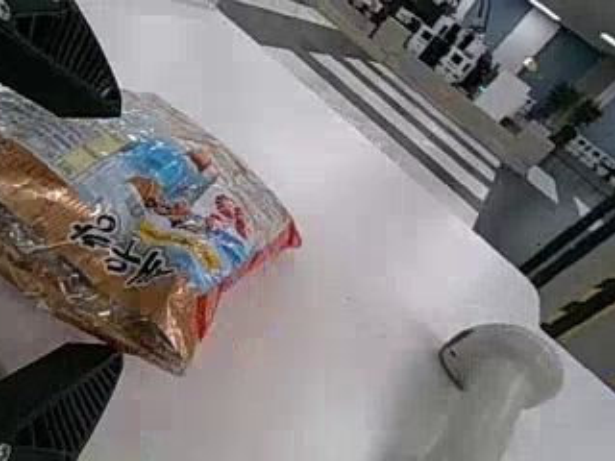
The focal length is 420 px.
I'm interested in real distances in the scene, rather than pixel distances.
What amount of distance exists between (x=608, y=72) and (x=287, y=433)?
603.73 inches

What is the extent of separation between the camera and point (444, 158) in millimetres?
4213

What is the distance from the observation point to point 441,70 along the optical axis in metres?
8.458

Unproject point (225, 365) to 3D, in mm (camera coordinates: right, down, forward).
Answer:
(-47, 77, 236)

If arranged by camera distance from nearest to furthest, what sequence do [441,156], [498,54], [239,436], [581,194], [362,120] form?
1. [239,436]
2. [362,120]
3. [441,156]
4. [581,194]
5. [498,54]

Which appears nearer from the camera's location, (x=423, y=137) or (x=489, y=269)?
(x=489, y=269)

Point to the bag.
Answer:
[152,210]

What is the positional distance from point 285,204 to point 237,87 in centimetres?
22.3

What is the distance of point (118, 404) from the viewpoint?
0.620 feet

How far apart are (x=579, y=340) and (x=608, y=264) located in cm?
41.7

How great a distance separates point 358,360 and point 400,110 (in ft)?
15.352

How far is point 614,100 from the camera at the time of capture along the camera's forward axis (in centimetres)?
1238.9

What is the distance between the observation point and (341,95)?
147.41 inches

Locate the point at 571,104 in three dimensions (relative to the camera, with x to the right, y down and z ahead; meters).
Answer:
(7.746, -3.715, 12.773)

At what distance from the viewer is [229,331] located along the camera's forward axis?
25.4cm

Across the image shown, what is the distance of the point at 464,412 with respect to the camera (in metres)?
0.264

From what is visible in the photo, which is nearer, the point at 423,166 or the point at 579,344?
the point at 579,344

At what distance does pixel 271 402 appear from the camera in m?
0.237
